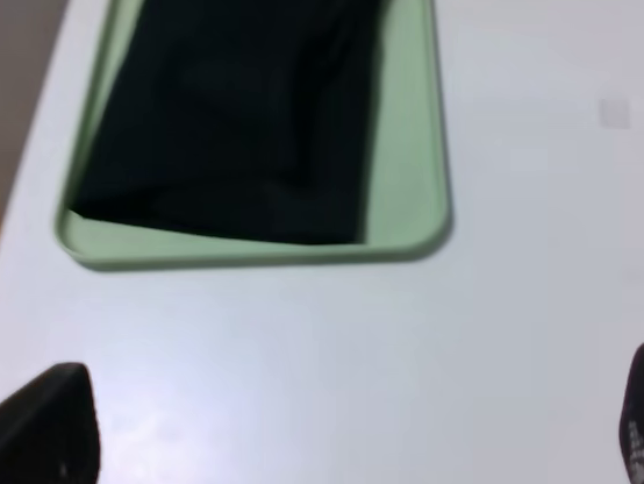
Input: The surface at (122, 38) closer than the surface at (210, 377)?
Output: nope
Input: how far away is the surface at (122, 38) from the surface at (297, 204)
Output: 9.4 in
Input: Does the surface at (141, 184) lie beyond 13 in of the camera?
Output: yep
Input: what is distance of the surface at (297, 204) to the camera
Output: 18.3 in
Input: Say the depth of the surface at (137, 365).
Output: 17.1 in
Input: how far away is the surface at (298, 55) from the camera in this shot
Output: 20.3 in
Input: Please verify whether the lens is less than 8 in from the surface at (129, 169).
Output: nope
